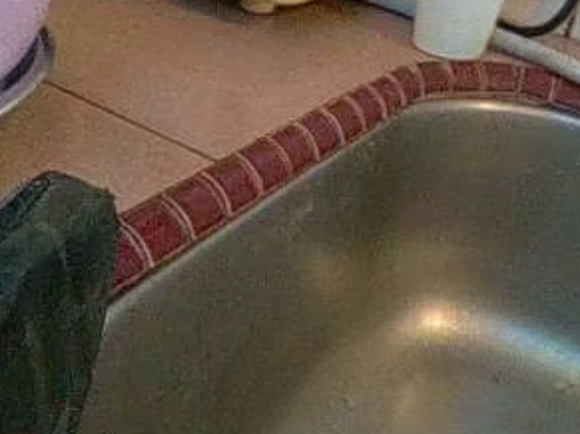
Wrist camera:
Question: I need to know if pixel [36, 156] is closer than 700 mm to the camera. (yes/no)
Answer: Yes

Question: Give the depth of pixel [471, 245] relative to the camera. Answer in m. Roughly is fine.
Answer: 0.42 m

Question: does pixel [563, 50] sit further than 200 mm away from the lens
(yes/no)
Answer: Yes

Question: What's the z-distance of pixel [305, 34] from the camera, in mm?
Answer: 404 mm

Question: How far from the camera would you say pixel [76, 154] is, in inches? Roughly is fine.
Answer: 11 in

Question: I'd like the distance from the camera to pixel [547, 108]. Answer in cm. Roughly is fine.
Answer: 40 cm

